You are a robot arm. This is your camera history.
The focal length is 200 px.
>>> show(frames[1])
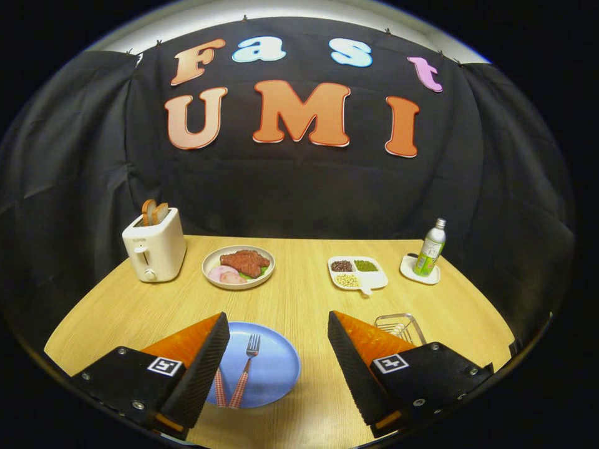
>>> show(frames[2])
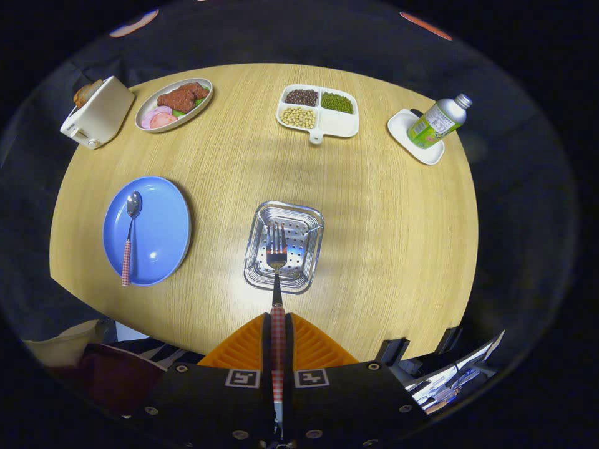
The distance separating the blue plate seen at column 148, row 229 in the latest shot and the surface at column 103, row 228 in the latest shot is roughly 0.11m.
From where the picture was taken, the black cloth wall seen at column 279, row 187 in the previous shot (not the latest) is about 0.83m away.
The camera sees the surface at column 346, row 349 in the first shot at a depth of 0.09m.
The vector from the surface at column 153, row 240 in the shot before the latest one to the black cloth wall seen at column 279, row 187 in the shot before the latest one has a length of 0.55m.
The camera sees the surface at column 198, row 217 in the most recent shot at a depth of 0.30m.
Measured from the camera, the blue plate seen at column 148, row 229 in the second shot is 0.29m away.
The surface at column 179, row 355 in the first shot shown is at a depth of 0.07m.
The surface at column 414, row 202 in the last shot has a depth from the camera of 0.33m.
